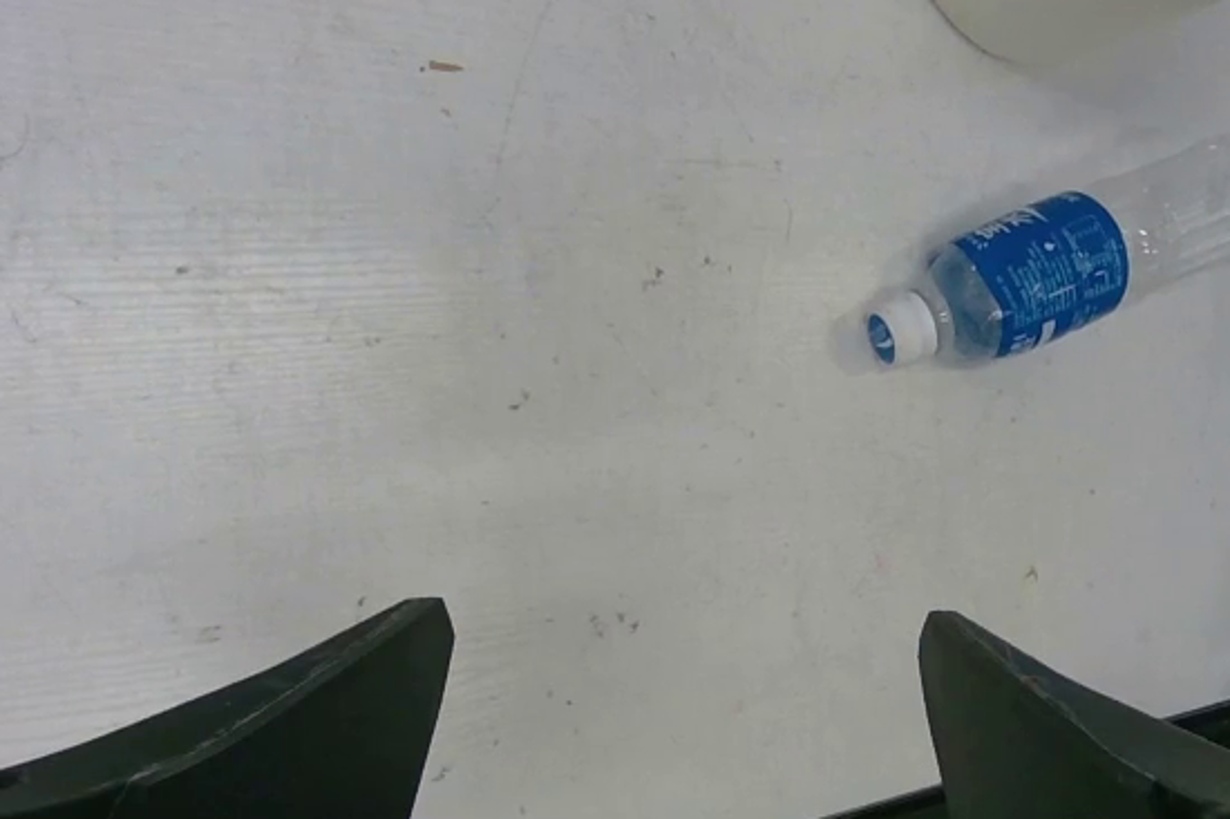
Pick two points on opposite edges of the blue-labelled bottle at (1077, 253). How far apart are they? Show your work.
True size ≈ 5.9 cm
Edge pixels: (1053, 198), (1104, 315)
Apparent size = √((1104 − 1053)² + (315 − 198)²) = 128 px
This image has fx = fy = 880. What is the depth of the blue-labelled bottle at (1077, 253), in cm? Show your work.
Distance = focal length × true size ÷ apparent size = 880 × 5.9 ÷ 128 = 40.6 cm
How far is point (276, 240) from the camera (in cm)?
31.9
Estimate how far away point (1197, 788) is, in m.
0.07
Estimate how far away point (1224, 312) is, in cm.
52.7
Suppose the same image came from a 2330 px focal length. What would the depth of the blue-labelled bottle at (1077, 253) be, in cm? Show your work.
Distance = focal length × true size ÷ apparent size = 2330 × 5.9 ÷ 128 = 107.4 cm
